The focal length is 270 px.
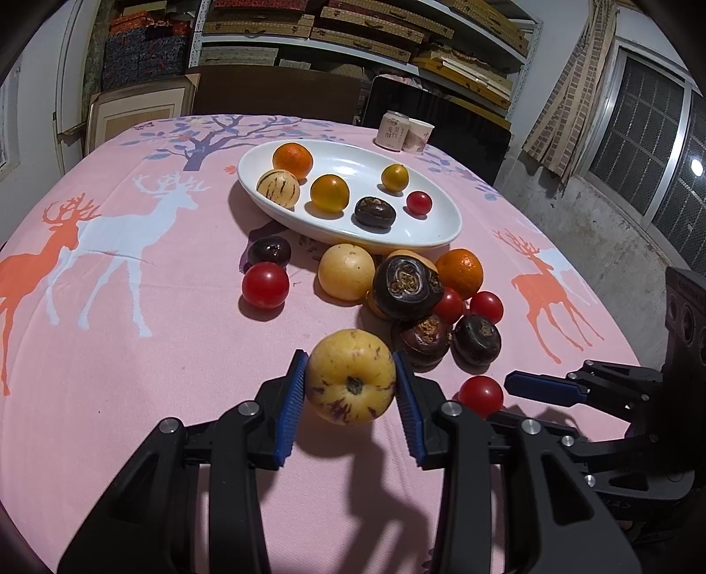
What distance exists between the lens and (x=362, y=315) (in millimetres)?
191

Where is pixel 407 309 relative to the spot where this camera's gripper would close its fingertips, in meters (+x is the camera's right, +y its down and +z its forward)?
(0.035, -0.024, 0.030)

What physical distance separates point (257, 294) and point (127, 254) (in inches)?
5.08

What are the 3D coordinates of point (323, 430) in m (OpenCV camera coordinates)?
(-0.013, 0.072, 0.127)

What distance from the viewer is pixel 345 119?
4.007 feet

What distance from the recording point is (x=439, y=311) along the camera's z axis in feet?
0.62

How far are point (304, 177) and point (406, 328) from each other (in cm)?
21.9

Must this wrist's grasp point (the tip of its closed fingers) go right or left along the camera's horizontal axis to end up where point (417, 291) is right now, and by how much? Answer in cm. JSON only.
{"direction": "right", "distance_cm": 4.2}

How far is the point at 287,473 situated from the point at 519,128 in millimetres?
2075

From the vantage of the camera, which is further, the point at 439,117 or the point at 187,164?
the point at 439,117

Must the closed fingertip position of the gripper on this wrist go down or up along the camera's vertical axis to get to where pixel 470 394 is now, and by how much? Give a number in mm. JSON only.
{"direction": "down", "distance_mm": 27}

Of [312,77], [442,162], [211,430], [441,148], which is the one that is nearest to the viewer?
[211,430]

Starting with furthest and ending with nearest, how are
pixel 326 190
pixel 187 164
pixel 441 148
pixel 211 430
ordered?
pixel 441 148
pixel 187 164
pixel 326 190
pixel 211 430

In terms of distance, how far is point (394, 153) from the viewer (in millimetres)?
557

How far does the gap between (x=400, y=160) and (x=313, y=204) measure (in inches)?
14.01

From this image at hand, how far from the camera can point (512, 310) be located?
0.25 meters

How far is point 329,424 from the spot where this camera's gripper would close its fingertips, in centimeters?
3.7

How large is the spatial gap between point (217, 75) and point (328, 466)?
149.9cm

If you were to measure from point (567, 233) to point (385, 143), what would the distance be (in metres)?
1.32

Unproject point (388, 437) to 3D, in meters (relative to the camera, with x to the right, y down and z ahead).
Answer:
(0.021, 0.080, 0.132)

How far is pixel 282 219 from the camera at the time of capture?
0.685 ft

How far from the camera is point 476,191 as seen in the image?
504 mm

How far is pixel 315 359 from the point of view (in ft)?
0.35

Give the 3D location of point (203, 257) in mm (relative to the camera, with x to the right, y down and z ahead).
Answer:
(-114, -26, 190)

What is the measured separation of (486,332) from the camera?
0.18 meters

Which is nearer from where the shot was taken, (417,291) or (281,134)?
(417,291)

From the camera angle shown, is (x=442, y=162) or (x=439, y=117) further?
(x=439, y=117)
